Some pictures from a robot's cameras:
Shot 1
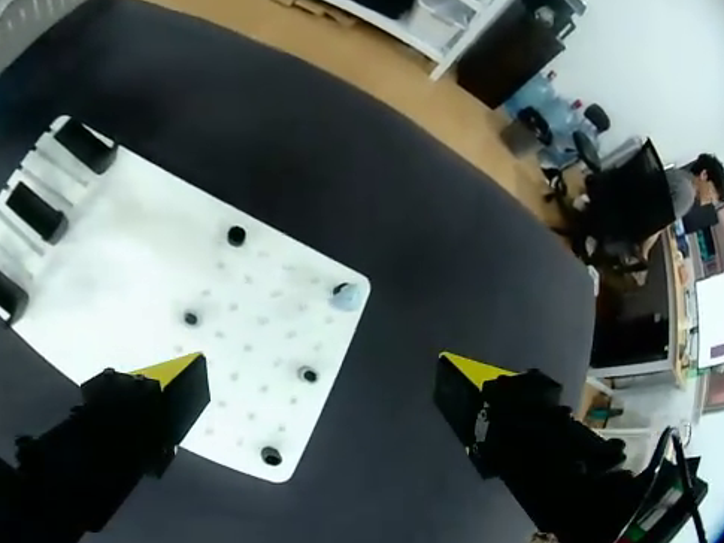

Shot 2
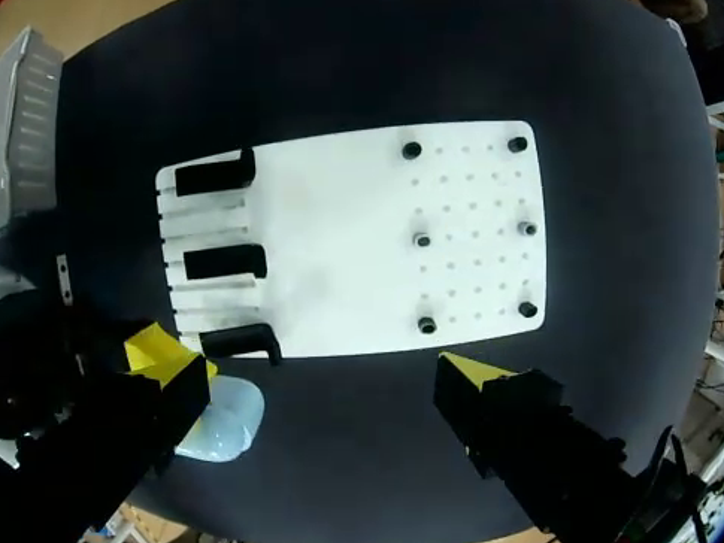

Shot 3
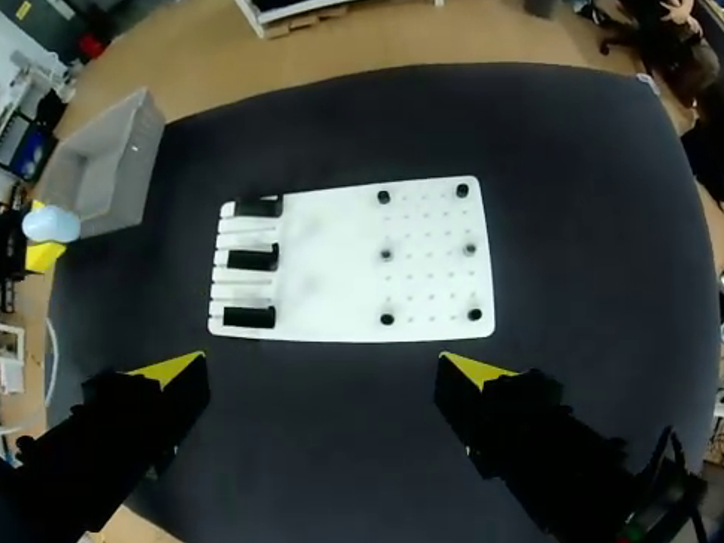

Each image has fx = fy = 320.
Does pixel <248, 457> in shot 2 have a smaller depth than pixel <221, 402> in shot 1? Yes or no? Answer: No.
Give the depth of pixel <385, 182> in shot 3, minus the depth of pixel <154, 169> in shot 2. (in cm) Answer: 10.9 cm.
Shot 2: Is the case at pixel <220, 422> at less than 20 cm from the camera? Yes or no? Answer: Yes.
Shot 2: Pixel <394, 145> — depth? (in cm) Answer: 20.1 cm.
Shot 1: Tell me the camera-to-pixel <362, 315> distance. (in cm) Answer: 22.7 cm.
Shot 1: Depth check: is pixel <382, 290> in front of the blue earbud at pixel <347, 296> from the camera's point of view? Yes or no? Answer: No.
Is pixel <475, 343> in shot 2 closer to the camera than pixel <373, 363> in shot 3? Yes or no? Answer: Yes.
